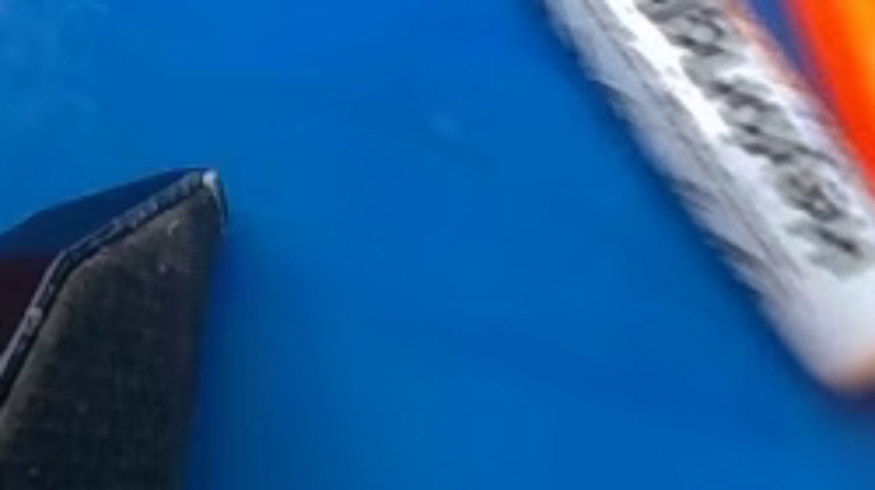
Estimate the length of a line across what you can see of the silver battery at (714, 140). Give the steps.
Real size ≈ 1.4 cm
Opposite edges: (664, 177), (804, 77)
Apparent size = √((804 − 664)² + (177 − 77)²) = 172 px
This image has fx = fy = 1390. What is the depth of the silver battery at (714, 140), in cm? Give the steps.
Depth = focal length × real size ÷ apparent size = 1390 × 1.4 ÷ 172 = 11.3 cm
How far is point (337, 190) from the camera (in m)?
0.108
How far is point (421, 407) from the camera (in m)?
0.105
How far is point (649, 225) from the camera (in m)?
0.117
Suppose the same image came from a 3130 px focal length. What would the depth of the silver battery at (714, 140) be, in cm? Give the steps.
Depth = focal length × real size ÷ apparent size = 3130 × 1.4 ÷ 172 = 25.5 cm
